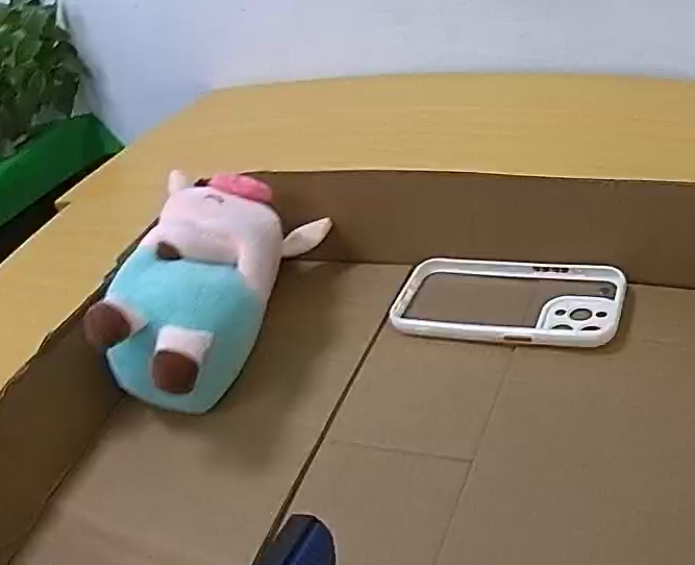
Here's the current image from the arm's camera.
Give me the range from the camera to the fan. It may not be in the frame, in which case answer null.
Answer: null
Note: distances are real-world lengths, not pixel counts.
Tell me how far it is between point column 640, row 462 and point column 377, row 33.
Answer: 807 mm.
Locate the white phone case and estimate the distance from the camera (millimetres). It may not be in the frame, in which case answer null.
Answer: column 507, row 306, 411 mm
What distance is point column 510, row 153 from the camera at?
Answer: 632 mm.
